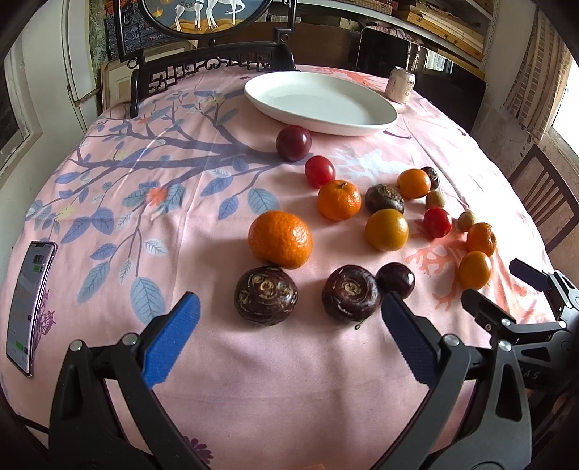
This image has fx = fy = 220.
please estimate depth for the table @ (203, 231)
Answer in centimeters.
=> 17.6
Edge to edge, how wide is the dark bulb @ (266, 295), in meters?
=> 0.040
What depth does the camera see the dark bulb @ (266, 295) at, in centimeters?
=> 13.1
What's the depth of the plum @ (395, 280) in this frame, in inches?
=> 5.6
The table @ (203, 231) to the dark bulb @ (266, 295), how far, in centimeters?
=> 8.3
